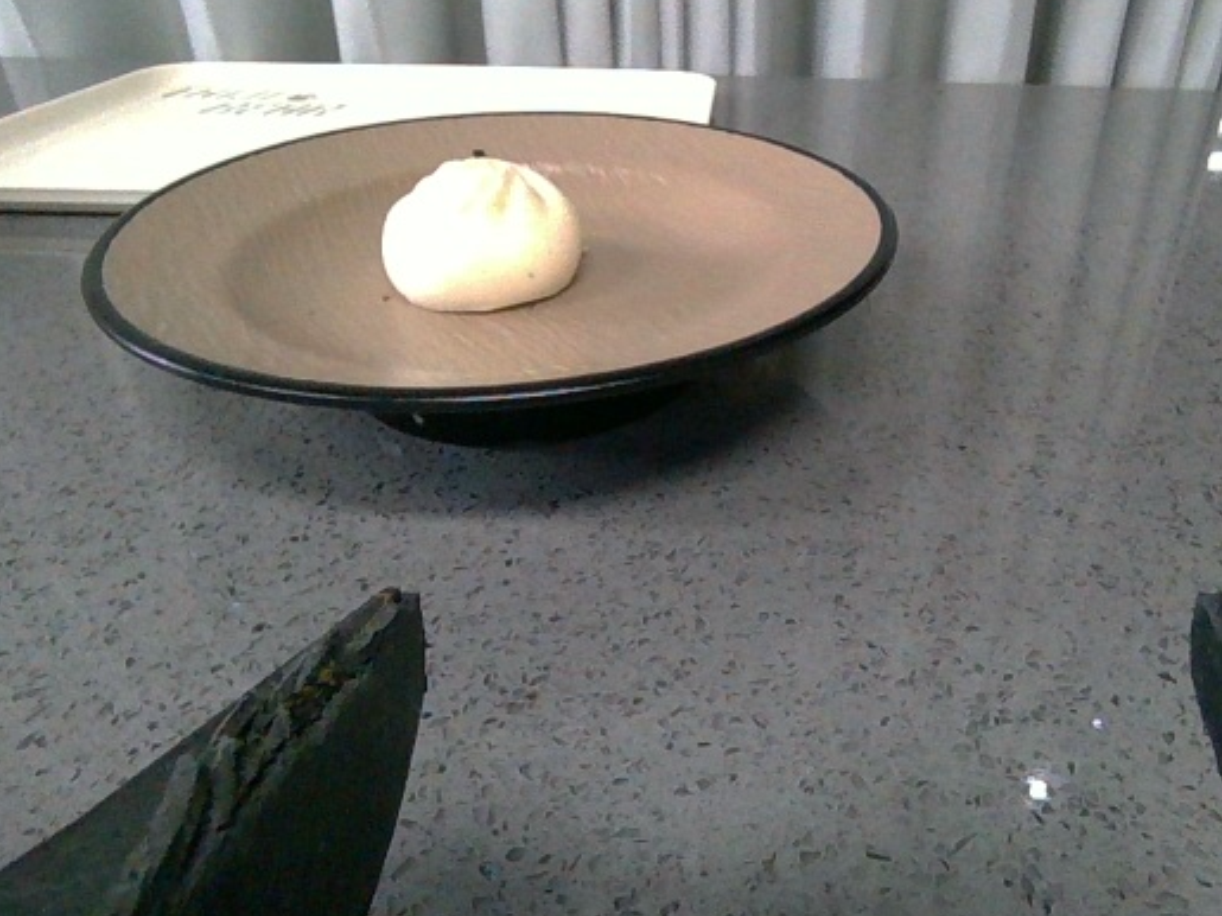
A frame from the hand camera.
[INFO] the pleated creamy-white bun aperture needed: 5.7 cm
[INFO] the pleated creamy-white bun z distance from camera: 26.5 cm
